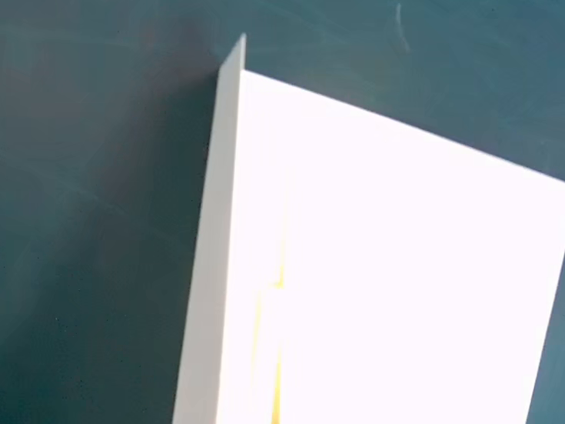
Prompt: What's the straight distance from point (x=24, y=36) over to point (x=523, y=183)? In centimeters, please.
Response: Around 12.9 centimeters.

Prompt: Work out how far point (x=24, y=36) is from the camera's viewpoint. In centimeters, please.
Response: It's roughly 8.7 centimeters from the lens.

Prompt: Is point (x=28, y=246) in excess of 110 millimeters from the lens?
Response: No

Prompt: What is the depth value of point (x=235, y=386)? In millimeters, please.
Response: Looks like 108 millimeters.

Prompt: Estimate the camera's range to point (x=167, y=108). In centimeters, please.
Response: The camera is 10.1 centimeters from point (x=167, y=108).

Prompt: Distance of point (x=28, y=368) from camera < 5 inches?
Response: Yes

